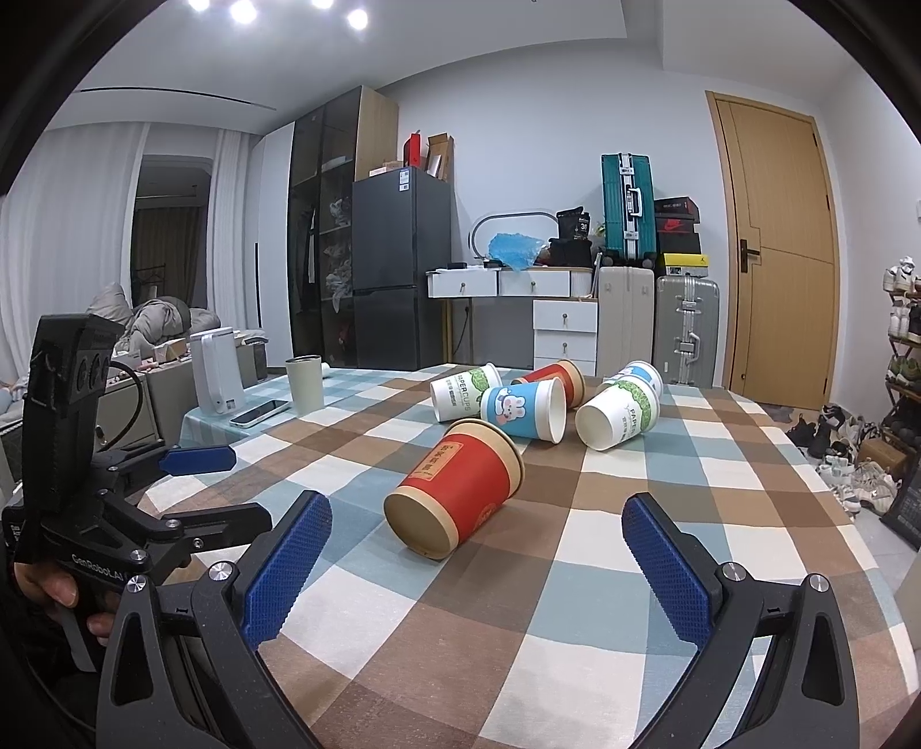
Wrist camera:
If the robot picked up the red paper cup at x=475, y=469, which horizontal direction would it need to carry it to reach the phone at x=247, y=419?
Left.
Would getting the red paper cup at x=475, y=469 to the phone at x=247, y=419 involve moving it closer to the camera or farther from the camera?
Farther.
